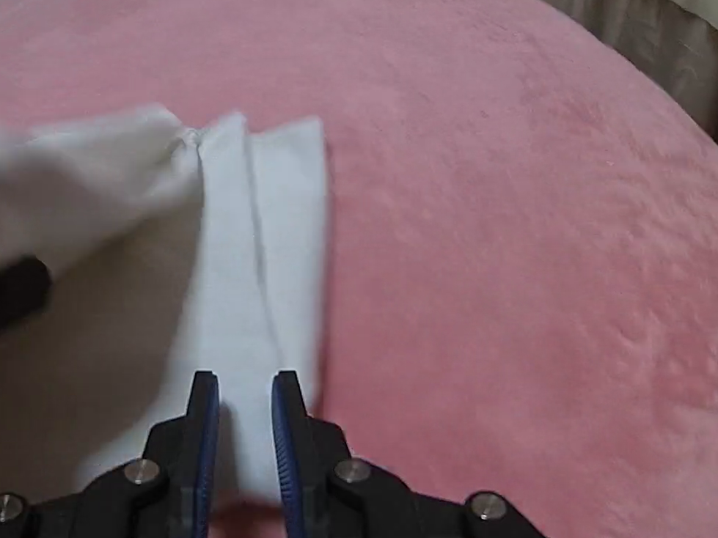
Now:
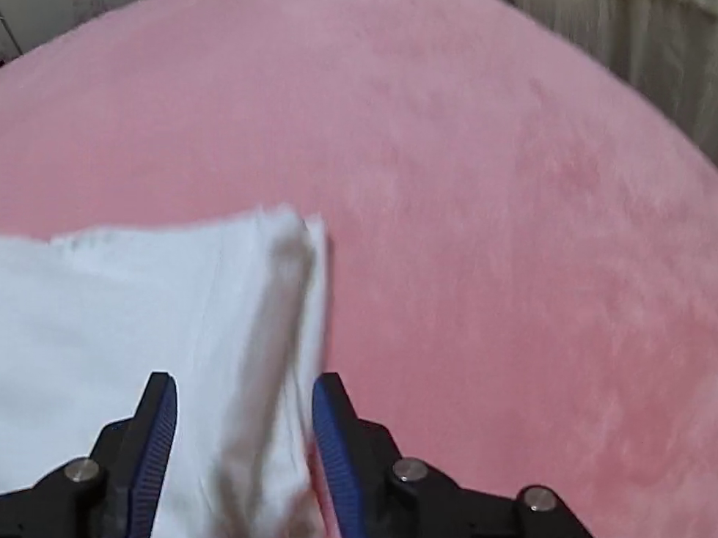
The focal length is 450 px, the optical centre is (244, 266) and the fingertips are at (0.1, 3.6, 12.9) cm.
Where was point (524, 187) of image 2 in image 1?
[532, 119]
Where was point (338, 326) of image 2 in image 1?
[345, 234]
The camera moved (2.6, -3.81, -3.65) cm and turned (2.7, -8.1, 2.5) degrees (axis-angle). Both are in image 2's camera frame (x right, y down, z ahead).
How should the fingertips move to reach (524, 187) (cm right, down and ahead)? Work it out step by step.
Match in image 1: (532, 119)
Lens distortion: too large to triangulate
Depth ≈ 23.3 cm
Right of the camera ≈ 17.1 cm
Down from the camera ≈ -4.8 cm
Offset = (right, down, depth) − fingertips = (17.1, -4.8, 23.3) − (0.1, 3.6, 12.9) = (17.0, -8.4, 10.4) cm
Between the fingers? no
